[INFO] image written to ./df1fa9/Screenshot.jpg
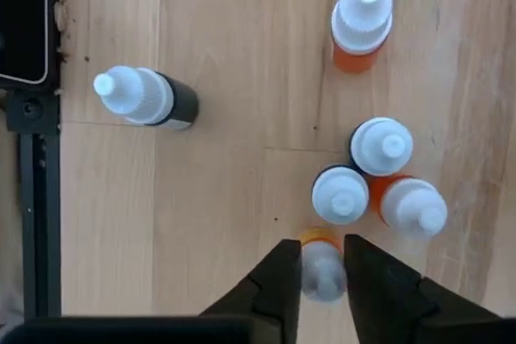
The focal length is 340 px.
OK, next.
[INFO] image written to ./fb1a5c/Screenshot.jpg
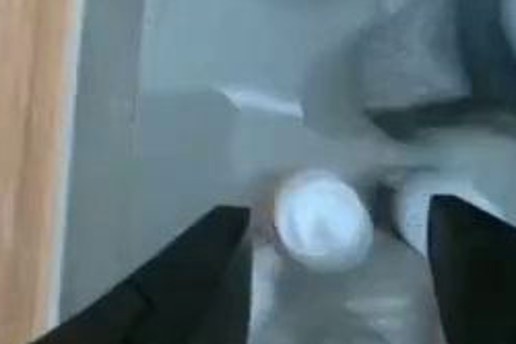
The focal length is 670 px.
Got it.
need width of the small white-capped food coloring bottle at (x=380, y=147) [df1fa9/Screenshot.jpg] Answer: 0.018 metres
